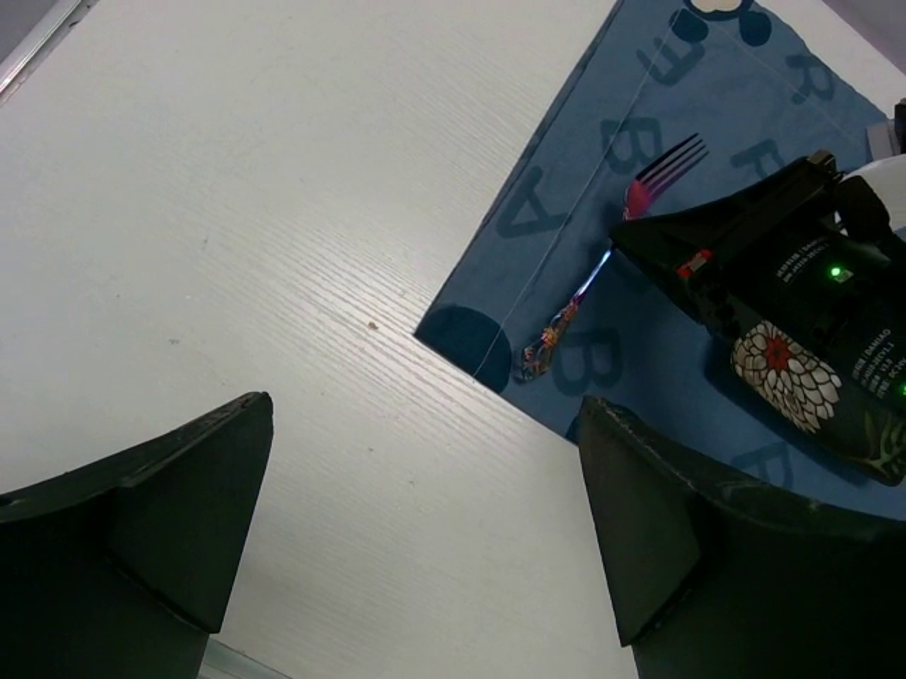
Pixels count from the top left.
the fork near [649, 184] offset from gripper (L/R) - right 6 inches
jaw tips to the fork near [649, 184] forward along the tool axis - 11 inches
